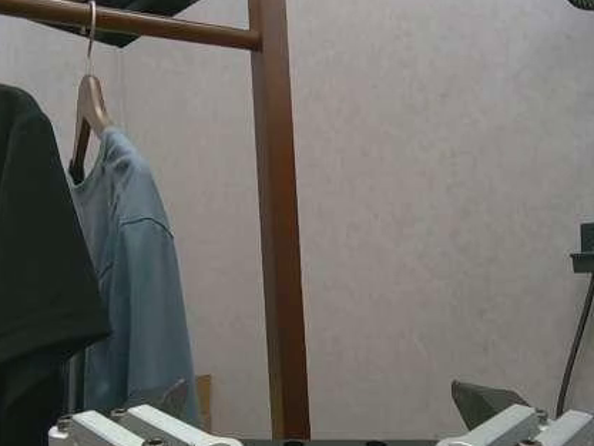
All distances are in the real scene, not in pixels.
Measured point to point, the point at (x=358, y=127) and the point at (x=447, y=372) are 0.7 meters apart.
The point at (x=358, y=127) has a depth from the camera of 1.6 meters.
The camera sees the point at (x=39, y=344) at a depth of 0.3 meters.
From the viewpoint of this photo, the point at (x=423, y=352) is 1.4 meters away.
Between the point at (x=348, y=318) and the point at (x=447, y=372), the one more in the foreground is the point at (x=447, y=372).
